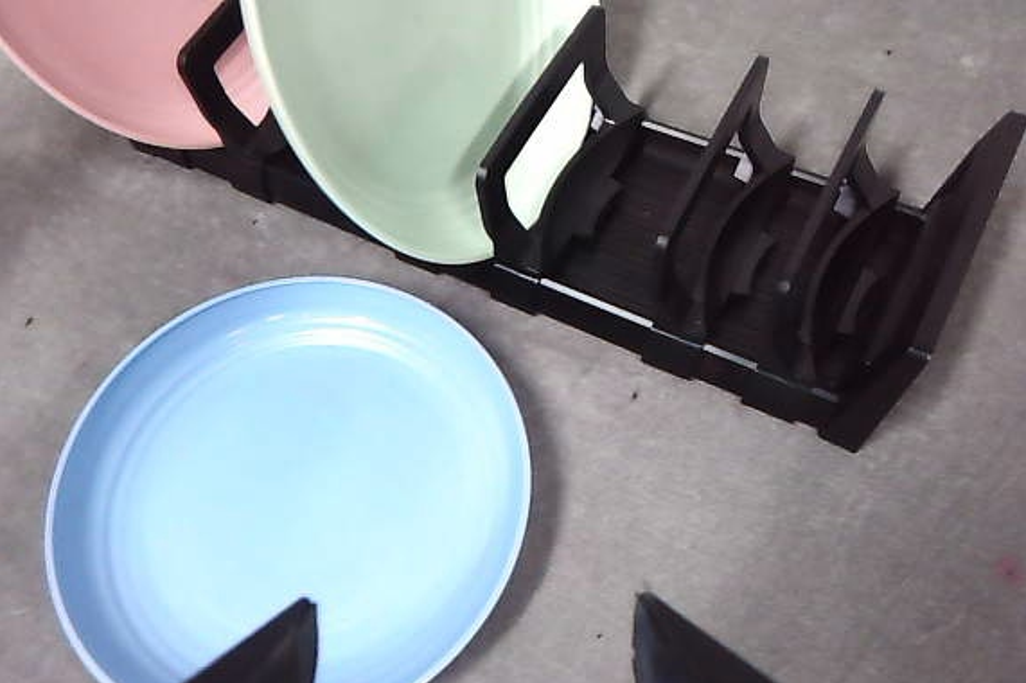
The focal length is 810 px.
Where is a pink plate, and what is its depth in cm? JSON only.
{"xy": [103, 54], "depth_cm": 38.3}
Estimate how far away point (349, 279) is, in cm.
37.1
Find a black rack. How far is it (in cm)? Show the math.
Position in the image: (793, 288)
Edges: (520, 104), (956, 291)
Apparent size = sqrt((956 - 520)^2 + (291 - 104)^2) = 474 px
True size ≈ 17.9 cm
Distance from the camera = focal length * true size / apparent size = 810 * 17.9 / 474 = 30.6 cm
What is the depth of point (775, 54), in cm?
43.6
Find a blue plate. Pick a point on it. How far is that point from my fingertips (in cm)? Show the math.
Where the fingertips would meet: at (477, 623), depth ≈ 12.3 cm
Blue plate: at (309, 439), depth ≈ 36.3 cm
Ahead = object depth - fingertip depth = 36.3 - 12.3 = 24.0 cm
Right of the fingertips ≈ -7.3 cm
Down from the fingertips ≈ -2.5 cm
Distance = sqrt(ahead^2 + right^2 + down^2) = sqrt(24.0^2 + (-7.3)^2 + (-2.5)^2) = 25.2 cm
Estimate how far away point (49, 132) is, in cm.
46.9
